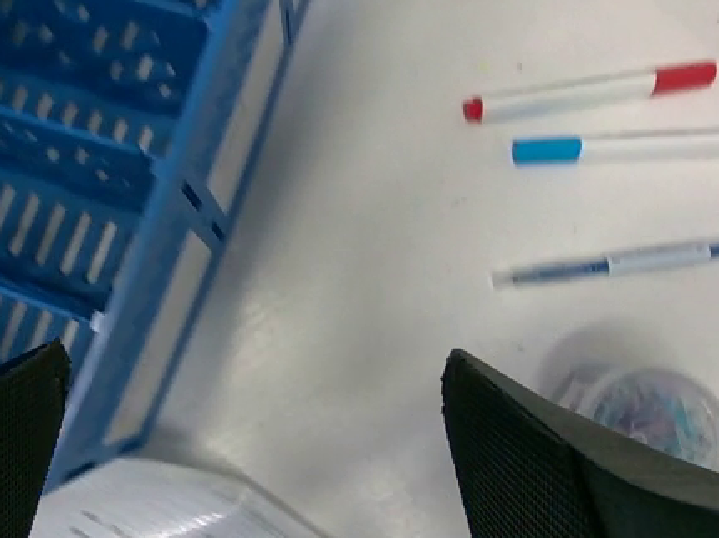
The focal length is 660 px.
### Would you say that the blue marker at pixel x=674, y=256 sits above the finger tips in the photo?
Yes.

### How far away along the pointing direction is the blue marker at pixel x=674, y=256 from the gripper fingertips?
Approximately 13.0 centimetres.

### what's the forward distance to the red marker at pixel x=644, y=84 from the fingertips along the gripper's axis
Approximately 20.0 centimetres.

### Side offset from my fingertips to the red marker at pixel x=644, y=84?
Right by 18.4 centimetres.

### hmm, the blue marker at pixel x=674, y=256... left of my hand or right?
Right.

